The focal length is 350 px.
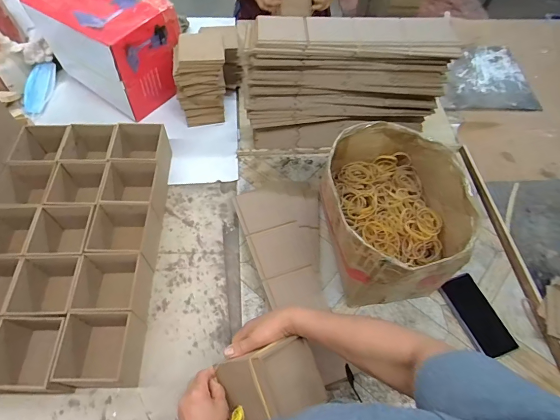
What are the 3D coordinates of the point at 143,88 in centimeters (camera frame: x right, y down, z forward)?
(-37.3, -33.0, 92.0)

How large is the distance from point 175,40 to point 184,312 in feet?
2.258

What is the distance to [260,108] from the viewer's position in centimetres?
84.0

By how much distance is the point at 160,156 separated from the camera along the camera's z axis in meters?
0.797

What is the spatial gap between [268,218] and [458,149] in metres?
0.569

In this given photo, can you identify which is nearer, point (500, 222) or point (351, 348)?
point (351, 348)

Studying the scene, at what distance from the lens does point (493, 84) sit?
1.125 meters

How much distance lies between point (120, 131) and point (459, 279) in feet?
2.757

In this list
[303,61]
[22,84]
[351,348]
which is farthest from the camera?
[22,84]

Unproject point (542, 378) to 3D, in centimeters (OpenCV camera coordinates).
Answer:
(48.5, 31.3, 68.8)

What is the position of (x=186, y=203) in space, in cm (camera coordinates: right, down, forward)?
(-23.3, -1.5, 84.9)

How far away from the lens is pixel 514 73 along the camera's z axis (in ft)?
3.792

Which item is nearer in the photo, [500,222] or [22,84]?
[500,222]

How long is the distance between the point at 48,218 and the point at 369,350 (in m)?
0.682

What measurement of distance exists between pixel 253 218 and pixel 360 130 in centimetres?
29.5

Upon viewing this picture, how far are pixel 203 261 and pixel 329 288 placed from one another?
280 millimetres

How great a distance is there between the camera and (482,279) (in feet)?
2.582

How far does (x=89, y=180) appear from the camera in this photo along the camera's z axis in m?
0.876

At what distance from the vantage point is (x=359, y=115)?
2.899 feet

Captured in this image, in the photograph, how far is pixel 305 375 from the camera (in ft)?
1.726

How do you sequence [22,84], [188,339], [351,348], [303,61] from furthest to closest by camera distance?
1. [22,84]
2. [303,61]
3. [188,339]
4. [351,348]

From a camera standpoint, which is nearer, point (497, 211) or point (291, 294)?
point (291, 294)

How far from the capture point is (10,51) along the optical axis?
3.162 feet
